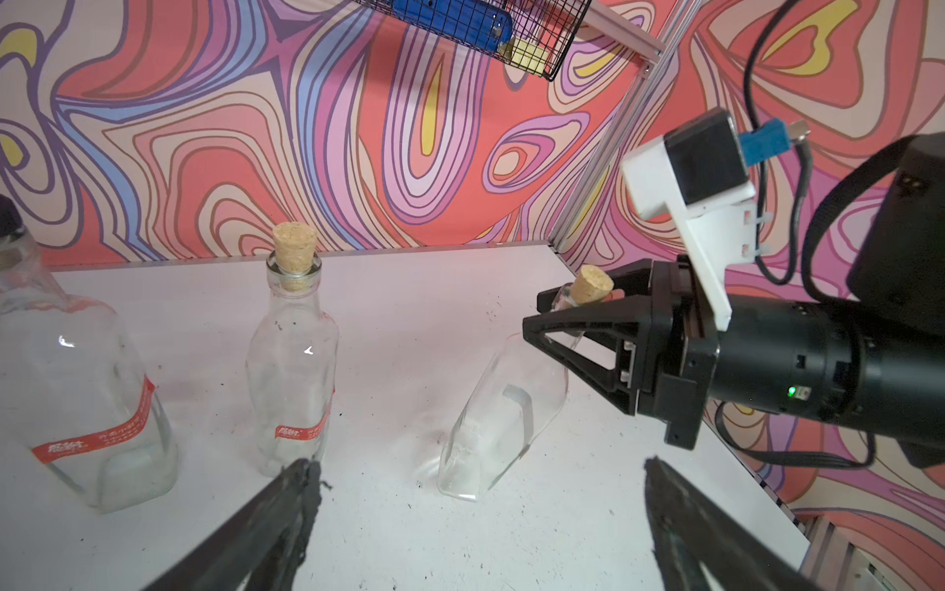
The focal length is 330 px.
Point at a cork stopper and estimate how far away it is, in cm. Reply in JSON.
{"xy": [592, 286], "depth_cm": 20.0}
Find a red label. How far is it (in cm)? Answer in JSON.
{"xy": [93, 442], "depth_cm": 22.0}
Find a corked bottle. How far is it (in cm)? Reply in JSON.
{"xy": [293, 345], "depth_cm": 22.4}
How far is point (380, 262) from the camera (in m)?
0.63
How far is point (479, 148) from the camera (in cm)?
65.6
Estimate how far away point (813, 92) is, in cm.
51.8
